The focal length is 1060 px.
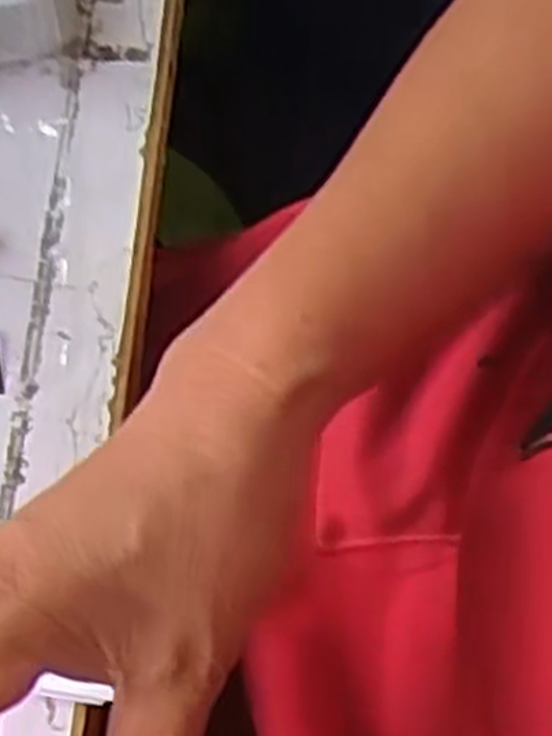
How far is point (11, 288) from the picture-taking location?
0.398 meters

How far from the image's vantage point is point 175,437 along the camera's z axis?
25.4 cm

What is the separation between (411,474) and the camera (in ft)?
1.289

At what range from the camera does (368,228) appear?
289mm

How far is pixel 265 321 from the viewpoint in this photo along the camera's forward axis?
27.1cm

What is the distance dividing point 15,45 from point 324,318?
22.8 cm

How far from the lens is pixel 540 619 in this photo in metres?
0.303

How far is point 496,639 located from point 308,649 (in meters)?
0.090

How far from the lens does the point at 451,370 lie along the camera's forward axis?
1.304 feet

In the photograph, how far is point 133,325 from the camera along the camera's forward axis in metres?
0.396

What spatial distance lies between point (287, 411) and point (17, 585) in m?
0.077

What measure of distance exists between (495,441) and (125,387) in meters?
0.137

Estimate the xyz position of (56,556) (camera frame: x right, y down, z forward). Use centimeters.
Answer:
(-4.9, 4.2, 23.1)

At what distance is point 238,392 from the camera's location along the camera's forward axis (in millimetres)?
260

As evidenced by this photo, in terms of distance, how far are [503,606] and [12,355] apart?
0.639ft

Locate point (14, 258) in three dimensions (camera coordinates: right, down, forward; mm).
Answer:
(-98, -39, 404)

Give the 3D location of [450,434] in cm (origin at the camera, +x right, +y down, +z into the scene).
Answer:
(6.5, 2.6, 39.3)
